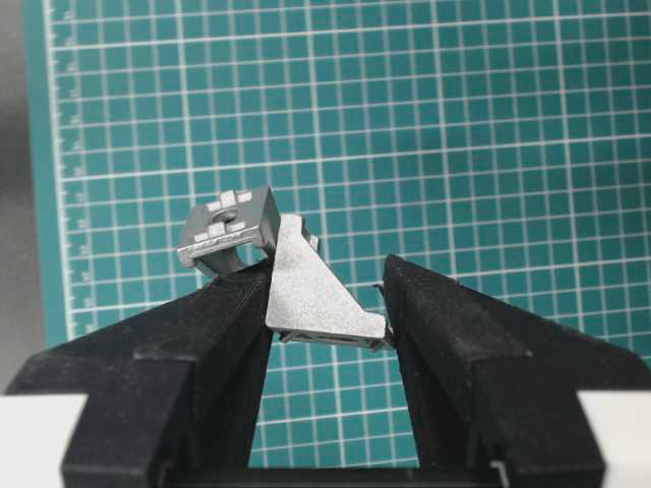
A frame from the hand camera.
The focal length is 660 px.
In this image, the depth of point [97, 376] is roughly 8.1 cm.
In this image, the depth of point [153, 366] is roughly 8.3 cm.
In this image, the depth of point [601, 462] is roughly 7.0 cm.
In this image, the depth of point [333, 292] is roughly 14.0 cm.
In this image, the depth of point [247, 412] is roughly 12.4 cm.
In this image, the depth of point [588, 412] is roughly 7.7 cm.
